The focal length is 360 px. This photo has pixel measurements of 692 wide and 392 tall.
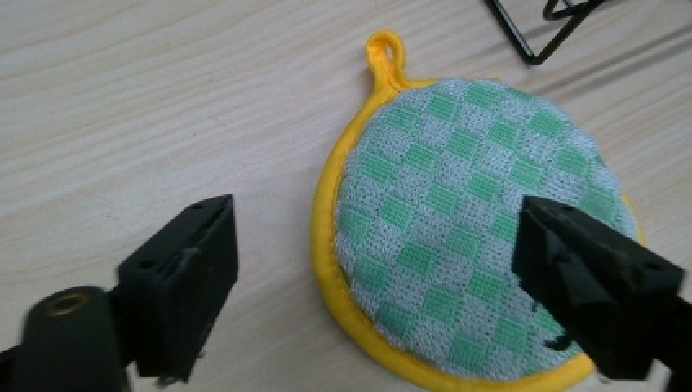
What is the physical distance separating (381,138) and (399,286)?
0.175ft

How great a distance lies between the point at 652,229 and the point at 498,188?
87 millimetres

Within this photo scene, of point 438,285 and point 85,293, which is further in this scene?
point 438,285

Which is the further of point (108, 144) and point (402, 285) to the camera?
point (108, 144)

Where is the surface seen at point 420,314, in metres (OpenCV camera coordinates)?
(0.023, 0.037, 0.112)

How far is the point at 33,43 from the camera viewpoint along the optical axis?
0.163 metres

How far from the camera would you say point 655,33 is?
180 mm

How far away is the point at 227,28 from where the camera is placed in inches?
6.68

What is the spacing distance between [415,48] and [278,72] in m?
0.067

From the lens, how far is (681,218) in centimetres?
15.5

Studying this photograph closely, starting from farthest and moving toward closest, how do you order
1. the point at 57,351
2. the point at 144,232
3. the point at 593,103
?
the point at 593,103, the point at 144,232, the point at 57,351

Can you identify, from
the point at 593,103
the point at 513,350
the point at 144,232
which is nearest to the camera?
the point at 513,350

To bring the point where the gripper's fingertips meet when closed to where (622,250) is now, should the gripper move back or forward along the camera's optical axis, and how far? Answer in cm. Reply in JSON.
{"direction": "back", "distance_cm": 4.8}

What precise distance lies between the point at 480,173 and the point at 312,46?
0.328ft

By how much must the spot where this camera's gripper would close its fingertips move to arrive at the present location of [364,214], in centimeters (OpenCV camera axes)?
(-0.3, -0.1, 0.6)

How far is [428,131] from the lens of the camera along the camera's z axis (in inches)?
5.14

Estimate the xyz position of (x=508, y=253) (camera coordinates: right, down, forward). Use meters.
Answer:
(0.054, 0.019, 0.117)

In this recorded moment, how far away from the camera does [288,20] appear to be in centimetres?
17.2

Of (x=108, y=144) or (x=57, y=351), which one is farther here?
(x=108, y=144)

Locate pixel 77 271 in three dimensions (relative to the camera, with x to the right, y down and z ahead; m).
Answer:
(-0.106, 0.030, 0.138)

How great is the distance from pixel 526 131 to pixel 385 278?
76 mm

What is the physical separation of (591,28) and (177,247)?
215 millimetres

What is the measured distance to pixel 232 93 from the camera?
0.528ft

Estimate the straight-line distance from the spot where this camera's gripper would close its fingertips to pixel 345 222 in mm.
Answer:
13

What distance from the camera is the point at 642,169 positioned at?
0.525 ft

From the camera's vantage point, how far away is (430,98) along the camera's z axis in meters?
0.136

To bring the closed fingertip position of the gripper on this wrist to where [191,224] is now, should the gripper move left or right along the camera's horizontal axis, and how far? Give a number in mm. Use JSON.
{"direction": "left", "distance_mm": 44}
